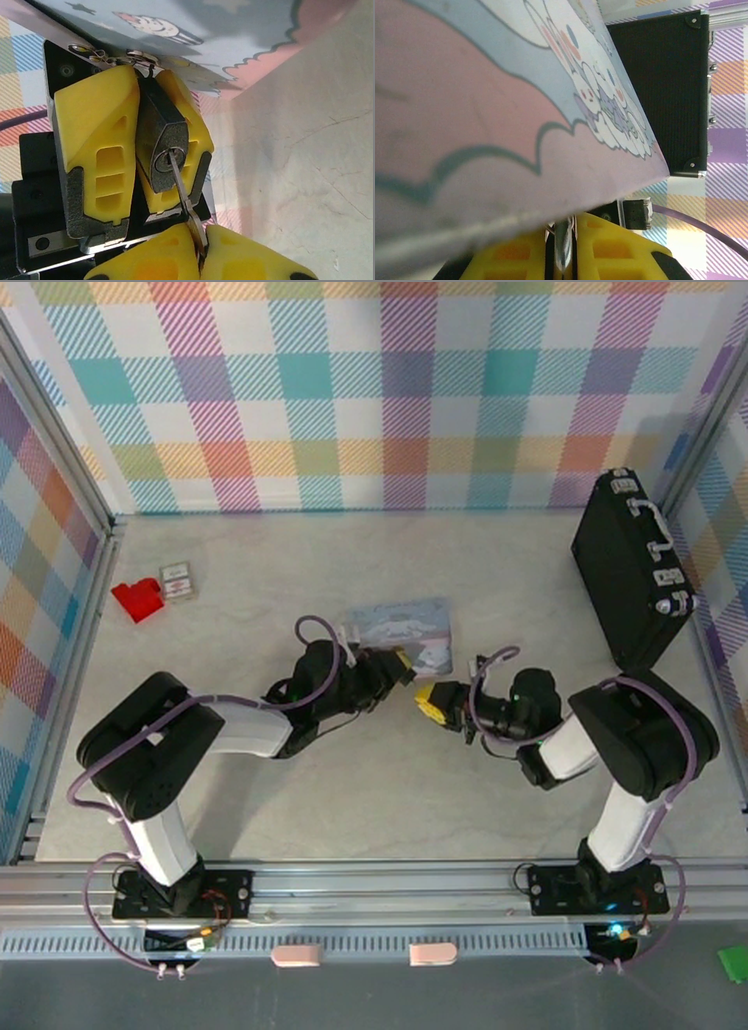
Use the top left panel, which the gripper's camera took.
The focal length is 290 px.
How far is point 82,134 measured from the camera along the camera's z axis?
0.098 metres

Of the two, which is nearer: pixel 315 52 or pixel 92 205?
pixel 92 205

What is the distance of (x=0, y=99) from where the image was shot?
71.1 centimetres

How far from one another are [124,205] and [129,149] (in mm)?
28

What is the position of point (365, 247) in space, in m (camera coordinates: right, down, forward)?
(0.093, 0.056, 0.148)

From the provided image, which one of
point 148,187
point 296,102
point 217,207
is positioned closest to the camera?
point 148,187

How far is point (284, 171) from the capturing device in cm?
24.0

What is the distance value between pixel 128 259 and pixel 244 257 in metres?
0.028

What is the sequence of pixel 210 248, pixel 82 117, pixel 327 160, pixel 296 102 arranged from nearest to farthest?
pixel 210 248 < pixel 82 117 < pixel 327 160 < pixel 296 102

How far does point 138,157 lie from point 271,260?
0.060m

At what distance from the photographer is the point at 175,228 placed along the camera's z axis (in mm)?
86

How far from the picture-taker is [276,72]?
222mm

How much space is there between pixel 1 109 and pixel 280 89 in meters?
0.719

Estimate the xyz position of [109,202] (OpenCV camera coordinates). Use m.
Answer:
(-0.032, 0.026, 0.120)

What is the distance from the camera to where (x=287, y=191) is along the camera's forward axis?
241mm

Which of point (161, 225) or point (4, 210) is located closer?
point (161, 225)

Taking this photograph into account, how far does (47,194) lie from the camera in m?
0.143

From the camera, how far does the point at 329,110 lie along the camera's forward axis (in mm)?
160

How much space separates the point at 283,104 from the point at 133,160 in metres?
0.150

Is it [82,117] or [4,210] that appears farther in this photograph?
[4,210]

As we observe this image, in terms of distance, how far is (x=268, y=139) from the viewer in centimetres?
26.5

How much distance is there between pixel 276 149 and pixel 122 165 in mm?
175

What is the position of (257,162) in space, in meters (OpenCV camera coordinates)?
(0.076, 0.024, 0.311)
